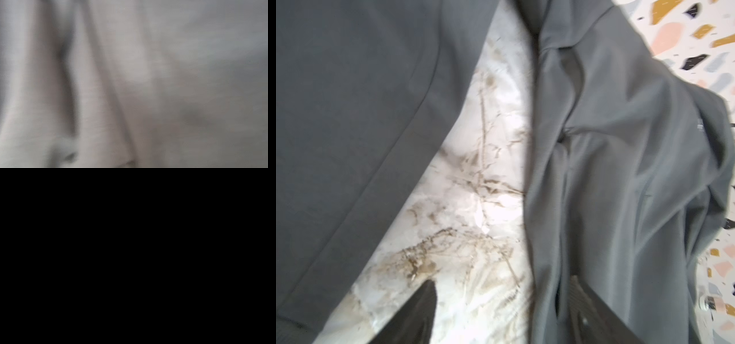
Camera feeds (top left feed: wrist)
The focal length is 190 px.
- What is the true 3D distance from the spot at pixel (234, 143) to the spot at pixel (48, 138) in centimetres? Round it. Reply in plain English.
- The distance separating the spot at pixel (234, 143) and the spot at pixel (48, 138) is roughly 9 cm.
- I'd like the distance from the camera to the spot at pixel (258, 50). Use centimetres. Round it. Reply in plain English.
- The camera sees the spot at pixel (258, 50) at a depth of 11 cm.
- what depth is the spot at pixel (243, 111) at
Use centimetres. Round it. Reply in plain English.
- In camera coordinates, the spot at pixel (243, 111) has a depth of 10 cm.
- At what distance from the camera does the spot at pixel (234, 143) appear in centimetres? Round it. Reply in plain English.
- The distance between the lens and the spot at pixel (234, 143) is 10 cm.
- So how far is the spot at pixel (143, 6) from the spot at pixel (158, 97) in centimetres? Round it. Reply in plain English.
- Going straight from the spot at pixel (143, 6) to the spot at pixel (158, 97) covers 5 cm.
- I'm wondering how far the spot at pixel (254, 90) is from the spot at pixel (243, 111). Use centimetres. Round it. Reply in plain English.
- The straight-line distance between the spot at pixel (243, 111) and the spot at pixel (254, 90) is 1 cm.
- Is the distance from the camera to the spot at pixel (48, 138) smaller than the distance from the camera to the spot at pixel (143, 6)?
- Yes.
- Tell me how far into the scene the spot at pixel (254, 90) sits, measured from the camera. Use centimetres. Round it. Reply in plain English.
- The depth of the spot at pixel (254, 90) is 10 cm.
